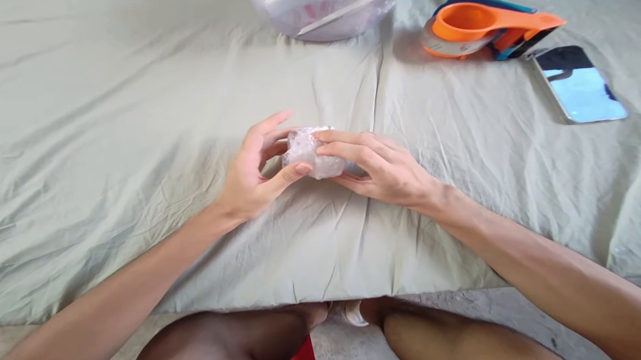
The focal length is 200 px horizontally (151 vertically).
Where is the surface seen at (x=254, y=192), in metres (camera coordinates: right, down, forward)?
(-0.063, 0.016, 0.193)

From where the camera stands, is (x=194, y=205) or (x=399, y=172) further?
(x=194, y=205)

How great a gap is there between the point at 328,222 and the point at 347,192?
55 mm

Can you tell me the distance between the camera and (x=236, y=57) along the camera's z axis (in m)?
0.301

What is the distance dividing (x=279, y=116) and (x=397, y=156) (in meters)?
0.122

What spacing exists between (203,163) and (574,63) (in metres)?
0.570

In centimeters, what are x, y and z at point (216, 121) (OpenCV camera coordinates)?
(-15.3, -11.4, 27.8)

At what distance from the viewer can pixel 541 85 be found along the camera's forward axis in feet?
1.021

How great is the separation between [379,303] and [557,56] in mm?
687

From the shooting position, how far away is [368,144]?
17.4cm

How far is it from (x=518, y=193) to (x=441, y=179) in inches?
3.87

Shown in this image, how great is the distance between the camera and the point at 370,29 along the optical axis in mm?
320

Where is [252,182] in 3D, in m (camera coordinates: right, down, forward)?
(-0.066, 0.002, 0.192)

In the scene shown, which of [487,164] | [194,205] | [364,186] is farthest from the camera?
[487,164]

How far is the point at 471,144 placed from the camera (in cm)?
29.3

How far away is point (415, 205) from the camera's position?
0.232 m

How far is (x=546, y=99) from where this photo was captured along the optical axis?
1.012 ft

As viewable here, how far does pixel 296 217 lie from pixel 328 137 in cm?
14.6

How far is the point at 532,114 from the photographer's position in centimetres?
30.6

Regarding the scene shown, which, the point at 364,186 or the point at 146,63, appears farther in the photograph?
the point at 146,63

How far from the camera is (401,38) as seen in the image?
313 mm

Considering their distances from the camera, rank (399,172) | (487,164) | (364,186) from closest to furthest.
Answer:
(399,172) < (364,186) < (487,164)

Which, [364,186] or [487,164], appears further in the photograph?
[487,164]
